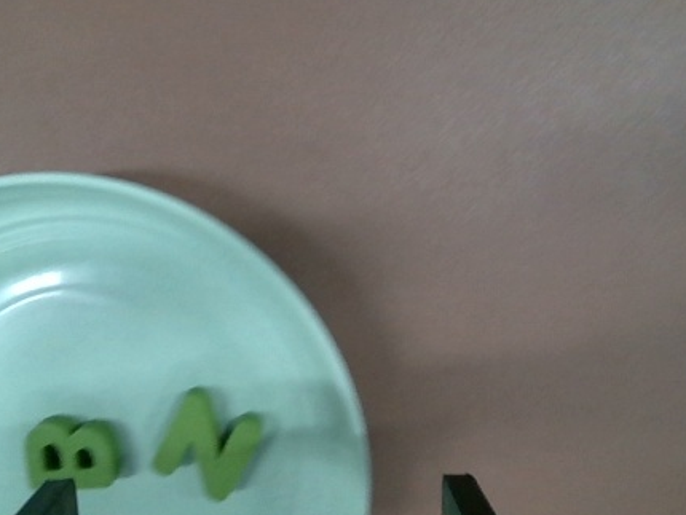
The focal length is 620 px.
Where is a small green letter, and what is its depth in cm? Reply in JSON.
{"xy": [66, 448], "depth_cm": 21.3}
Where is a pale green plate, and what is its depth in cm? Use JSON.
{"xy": [16, 302], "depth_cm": 21.6}
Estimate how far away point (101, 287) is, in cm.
21.4
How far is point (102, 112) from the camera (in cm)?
21.3
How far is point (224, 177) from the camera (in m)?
0.213
